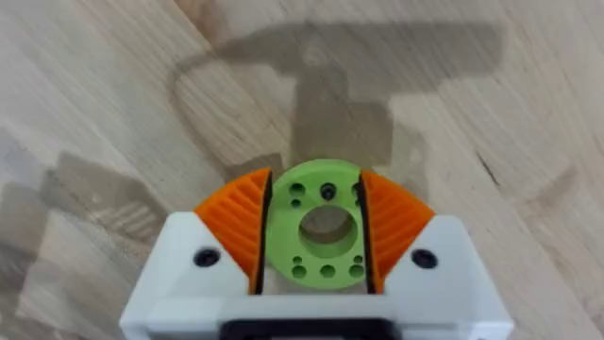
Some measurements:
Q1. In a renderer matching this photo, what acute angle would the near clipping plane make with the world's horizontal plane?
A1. 17°.

